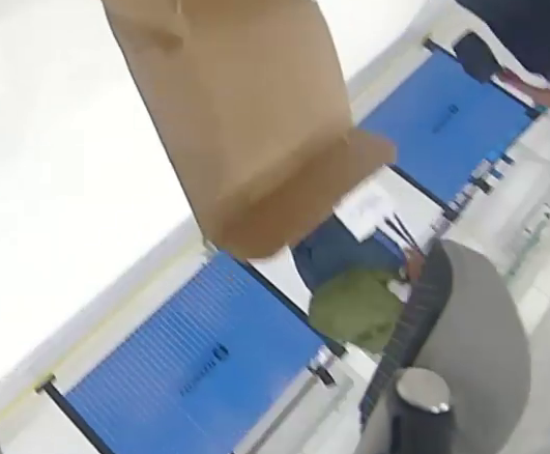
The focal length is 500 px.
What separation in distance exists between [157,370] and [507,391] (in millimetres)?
3249

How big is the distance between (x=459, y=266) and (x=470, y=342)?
0.063ft

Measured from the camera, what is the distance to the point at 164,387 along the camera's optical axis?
10.082 ft

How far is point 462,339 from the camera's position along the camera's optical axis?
87 millimetres

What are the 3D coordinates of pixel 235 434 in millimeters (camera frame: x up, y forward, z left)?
(-1304, 3080, 208)

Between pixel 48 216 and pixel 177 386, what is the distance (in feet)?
9.808

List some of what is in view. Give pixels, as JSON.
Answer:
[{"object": "carton", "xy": [212, 74]}]

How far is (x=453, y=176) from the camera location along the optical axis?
15.306 feet

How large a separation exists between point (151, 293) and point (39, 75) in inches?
129.61

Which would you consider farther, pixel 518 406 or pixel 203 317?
pixel 203 317

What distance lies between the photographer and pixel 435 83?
510.1 cm

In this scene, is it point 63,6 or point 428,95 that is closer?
point 63,6

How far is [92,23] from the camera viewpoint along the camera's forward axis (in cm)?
23.7

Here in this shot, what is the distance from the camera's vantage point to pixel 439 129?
4885 millimetres

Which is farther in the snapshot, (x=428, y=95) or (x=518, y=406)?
(x=428, y=95)

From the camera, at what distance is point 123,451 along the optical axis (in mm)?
2854

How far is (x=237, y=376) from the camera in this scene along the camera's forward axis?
3.203 metres

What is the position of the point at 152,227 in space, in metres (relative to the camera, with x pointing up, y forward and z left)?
(0.000, 0.511, 0.121)
